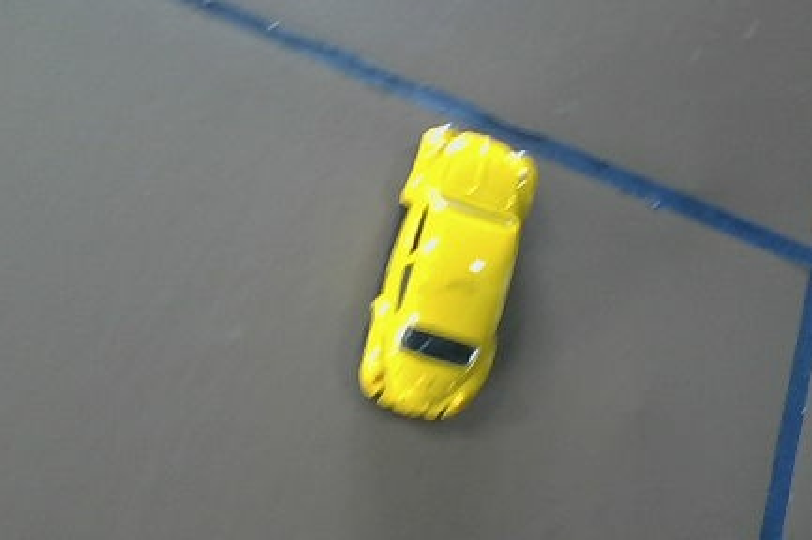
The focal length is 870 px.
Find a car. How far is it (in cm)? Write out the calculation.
Position in the image: (466, 195)
Endpoints: (412, 417), (481, 133)
Apparent size = √((481 − 412)² + (417 − 133)²) = 292 px
Actual size ≈ 10.7 cm
Distance = focal length × actual size / apparent size = 870 × 10.7 / 292 = 31.9 cm
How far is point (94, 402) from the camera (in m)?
0.297
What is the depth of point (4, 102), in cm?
31.0
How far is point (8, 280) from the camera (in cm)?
29.8
